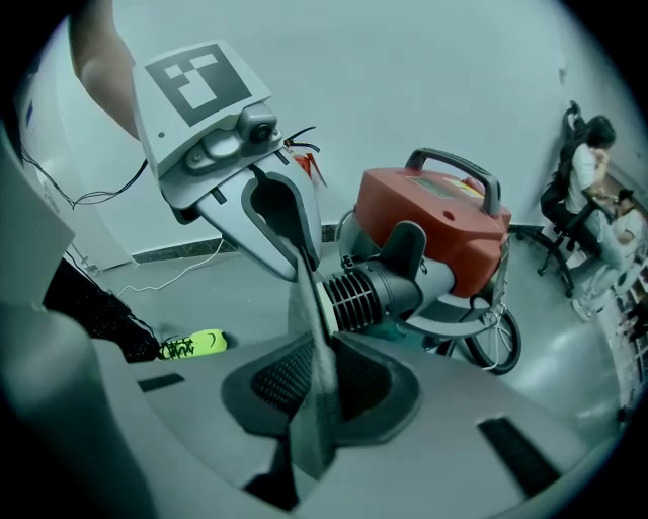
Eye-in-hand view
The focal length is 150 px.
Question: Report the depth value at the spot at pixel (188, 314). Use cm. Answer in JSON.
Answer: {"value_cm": 48.5}

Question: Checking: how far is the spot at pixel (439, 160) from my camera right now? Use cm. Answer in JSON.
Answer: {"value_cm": 15.2}

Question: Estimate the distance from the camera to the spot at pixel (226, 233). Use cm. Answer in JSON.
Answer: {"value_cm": 9.2}

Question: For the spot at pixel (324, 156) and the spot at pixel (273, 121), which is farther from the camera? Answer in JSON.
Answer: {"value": "spot at pixel (324, 156)"}

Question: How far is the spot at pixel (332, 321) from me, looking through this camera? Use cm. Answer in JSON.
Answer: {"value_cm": 11.1}

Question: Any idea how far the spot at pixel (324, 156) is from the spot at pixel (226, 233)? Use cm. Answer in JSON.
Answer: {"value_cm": 51.0}

